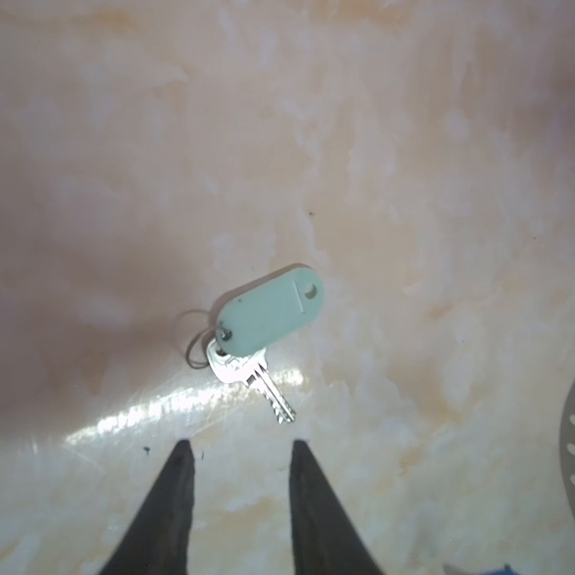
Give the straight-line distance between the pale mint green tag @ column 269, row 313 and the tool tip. About 2 inches
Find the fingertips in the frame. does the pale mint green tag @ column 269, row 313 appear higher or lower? Higher
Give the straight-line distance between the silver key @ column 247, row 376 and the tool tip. About 2 inches
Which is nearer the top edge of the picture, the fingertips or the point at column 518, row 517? The fingertips
